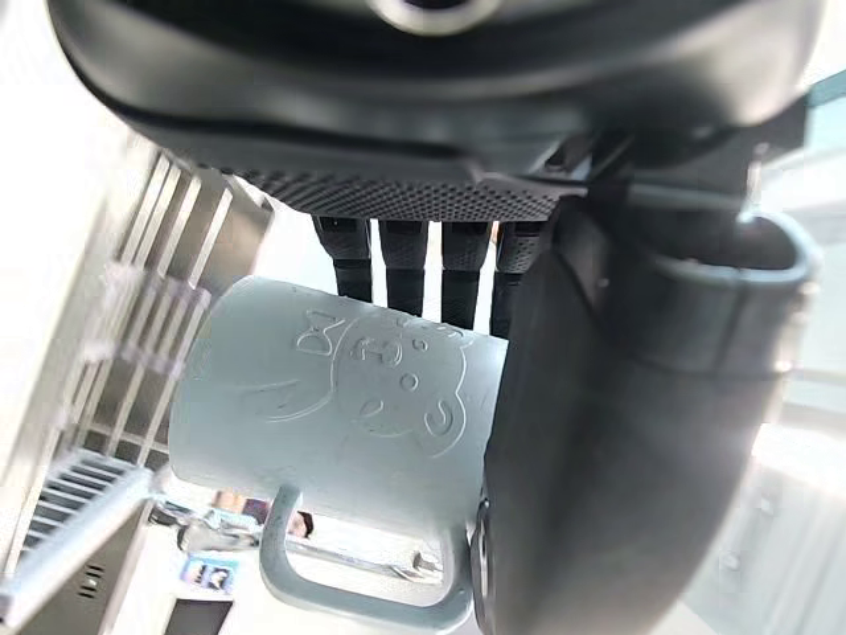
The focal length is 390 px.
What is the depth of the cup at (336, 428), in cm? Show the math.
True span ≈ 8.2 cm
Opposite edges: (302, 605), (361, 301)
Span in the image = √((361 - 302)² + (605 - 301)²) = 310 px
Depth = focal length × true span / span in the image = 390 × 8.2 / 310 = 10.3 cm
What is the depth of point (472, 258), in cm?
13.4
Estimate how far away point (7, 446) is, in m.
0.21
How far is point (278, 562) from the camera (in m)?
0.10
